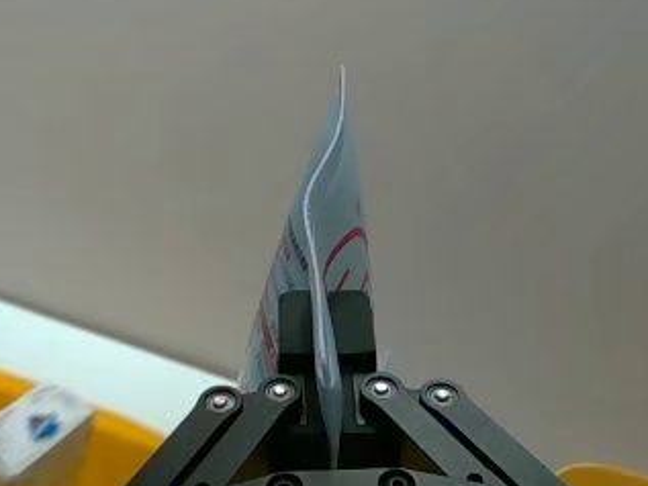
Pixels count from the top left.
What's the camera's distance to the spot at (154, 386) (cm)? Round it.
About 58 cm
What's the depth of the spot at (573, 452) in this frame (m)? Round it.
About 0.56 m
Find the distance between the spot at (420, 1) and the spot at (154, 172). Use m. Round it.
About 0.22 m
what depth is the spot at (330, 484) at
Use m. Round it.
About 0.13 m
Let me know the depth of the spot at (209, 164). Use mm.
About 549 mm
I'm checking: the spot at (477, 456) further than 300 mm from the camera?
No
